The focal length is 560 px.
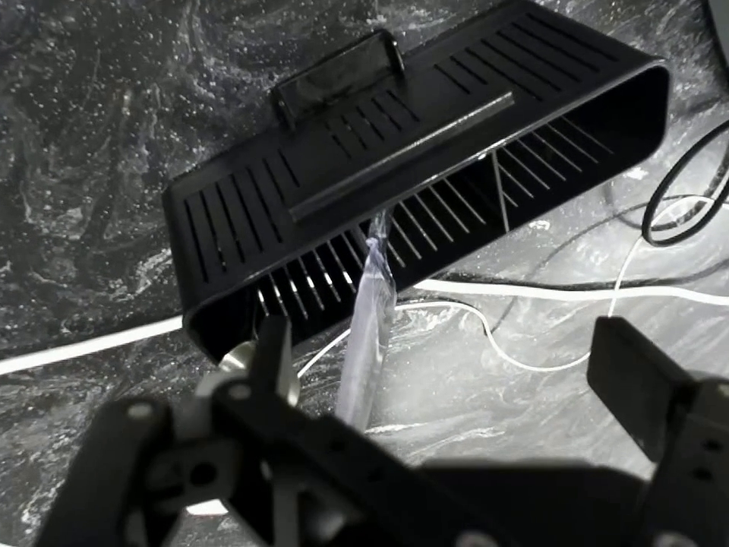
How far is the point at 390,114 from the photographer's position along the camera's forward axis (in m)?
0.33

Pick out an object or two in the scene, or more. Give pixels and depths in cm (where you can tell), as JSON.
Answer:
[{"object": "holder", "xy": [337, 167], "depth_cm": 30.3}, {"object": "white cable", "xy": [71, 351]}]

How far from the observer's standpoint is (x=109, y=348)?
1.369 feet

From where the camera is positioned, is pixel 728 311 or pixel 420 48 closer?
pixel 420 48

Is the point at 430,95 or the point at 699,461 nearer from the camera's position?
the point at 699,461

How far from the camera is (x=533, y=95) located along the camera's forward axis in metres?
0.30

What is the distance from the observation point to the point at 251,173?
0.33 meters

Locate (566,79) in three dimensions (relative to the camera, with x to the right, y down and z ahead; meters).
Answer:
(0.104, -0.101, 0.296)

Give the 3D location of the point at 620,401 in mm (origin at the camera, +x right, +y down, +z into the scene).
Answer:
(66, 33, 147)

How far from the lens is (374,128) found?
323mm

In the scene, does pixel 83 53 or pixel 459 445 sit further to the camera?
pixel 459 445

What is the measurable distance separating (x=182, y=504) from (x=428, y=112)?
25.7cm

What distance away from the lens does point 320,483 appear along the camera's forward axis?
3.31 inches

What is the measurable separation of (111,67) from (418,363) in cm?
40.1

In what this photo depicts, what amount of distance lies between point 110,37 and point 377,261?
18.4cm

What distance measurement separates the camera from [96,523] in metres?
0.08

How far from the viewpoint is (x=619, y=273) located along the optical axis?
0.57 metres

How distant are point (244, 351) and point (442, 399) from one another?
40.4cm
